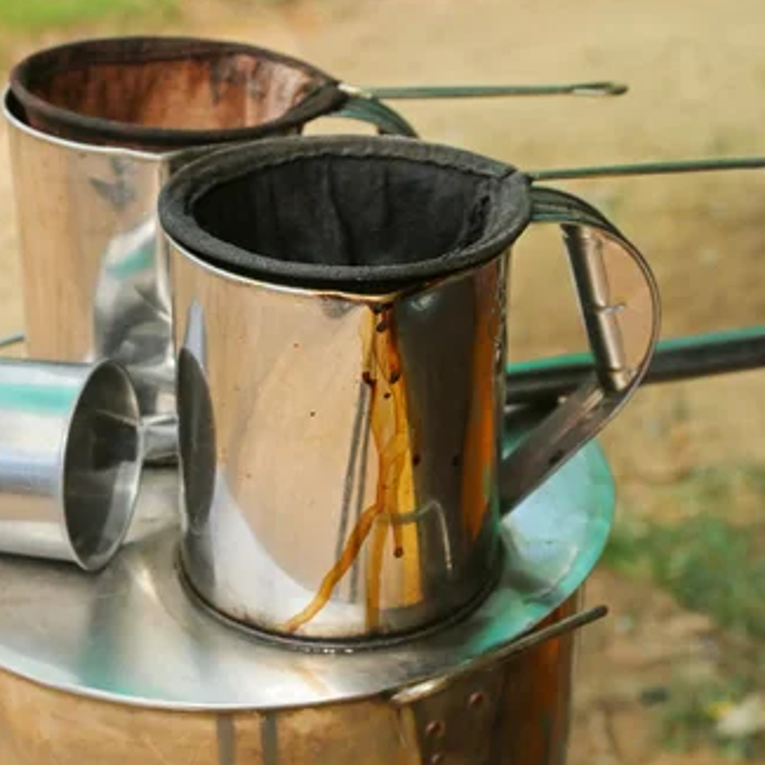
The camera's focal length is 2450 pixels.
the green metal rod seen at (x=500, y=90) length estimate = 0.120 metres
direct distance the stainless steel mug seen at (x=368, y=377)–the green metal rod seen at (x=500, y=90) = 0.248 metres
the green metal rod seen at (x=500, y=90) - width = 0.005 metres
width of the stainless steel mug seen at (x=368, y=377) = 0.196 metres
